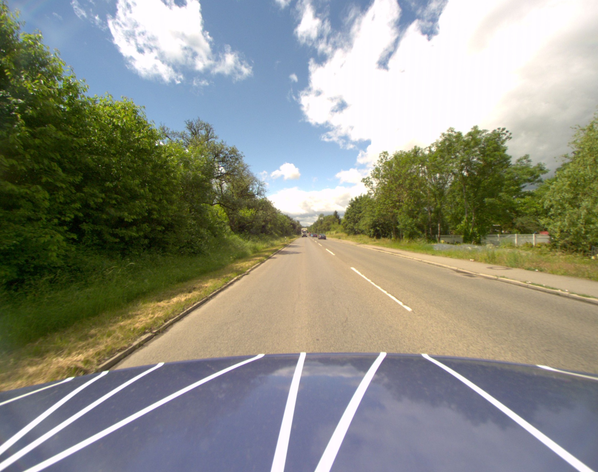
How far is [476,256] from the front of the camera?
12027 millimetres

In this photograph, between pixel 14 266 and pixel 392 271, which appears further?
pixel 392 271

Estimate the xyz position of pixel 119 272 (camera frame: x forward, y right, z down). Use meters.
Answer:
(7.26, -5.38, 1.11)

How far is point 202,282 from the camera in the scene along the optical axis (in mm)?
8800

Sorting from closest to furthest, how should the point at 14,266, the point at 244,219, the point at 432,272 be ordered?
1. the point at 14,266
2. the point at 432,272
3. the point at 244,219

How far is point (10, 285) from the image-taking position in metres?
4.99

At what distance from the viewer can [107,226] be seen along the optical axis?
8.68 m

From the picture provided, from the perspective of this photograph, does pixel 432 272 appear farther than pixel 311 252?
No

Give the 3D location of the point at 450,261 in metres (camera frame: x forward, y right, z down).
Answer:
(12.86, 8.35, 1.37)

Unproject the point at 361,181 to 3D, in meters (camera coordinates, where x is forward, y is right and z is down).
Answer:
(37.22, 9.95, -8.60)

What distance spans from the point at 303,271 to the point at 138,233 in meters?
6.81

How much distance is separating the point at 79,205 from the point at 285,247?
2115 centimetres

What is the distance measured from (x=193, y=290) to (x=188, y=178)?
8.25m

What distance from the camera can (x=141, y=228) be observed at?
383 inches

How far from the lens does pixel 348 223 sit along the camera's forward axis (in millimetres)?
62178

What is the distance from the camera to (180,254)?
12.9 meters

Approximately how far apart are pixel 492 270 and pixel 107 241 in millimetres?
14323

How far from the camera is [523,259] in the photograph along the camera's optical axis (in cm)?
949

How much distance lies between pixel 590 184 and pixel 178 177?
18.2 metres

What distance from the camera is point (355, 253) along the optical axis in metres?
18.7

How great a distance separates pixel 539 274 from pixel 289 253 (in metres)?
15.0

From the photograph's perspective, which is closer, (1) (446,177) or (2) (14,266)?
(2) (14,266)

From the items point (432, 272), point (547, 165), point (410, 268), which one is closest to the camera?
point (432, 272)
